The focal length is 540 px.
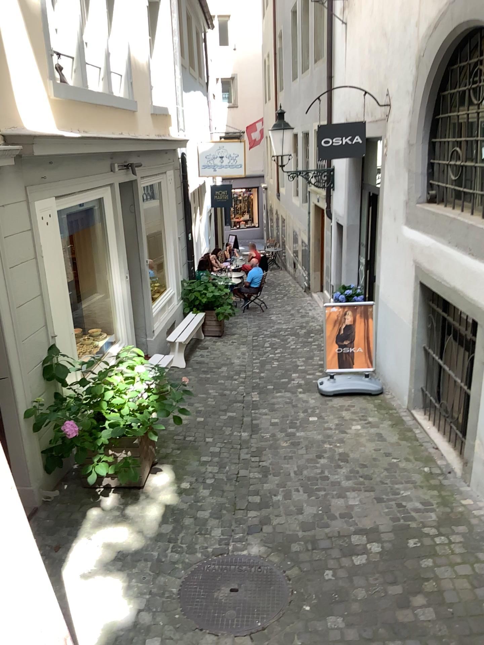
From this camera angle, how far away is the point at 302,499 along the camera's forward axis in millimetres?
4422

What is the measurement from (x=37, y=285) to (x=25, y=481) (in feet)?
5.07

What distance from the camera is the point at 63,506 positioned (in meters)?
4.28

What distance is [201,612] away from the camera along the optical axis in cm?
331

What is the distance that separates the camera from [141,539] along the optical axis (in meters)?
3.96

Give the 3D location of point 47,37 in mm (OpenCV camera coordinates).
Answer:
(-1655, -2401, 4559)

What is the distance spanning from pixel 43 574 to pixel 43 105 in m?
3.66

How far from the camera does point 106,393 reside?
14.4ft

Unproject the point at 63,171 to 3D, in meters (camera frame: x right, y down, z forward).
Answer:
(-1.60, -1.33, 4.78)

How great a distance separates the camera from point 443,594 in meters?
3.23

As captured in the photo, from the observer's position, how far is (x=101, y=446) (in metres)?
4.53

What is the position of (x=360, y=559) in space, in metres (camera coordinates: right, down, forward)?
(0.79, 1.61, 3.63)

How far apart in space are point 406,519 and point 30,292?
3329 millimetres

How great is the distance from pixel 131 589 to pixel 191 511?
90 cm

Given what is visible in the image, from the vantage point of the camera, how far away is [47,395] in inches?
175

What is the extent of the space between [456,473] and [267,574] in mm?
1876

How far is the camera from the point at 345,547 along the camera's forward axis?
3775 mm
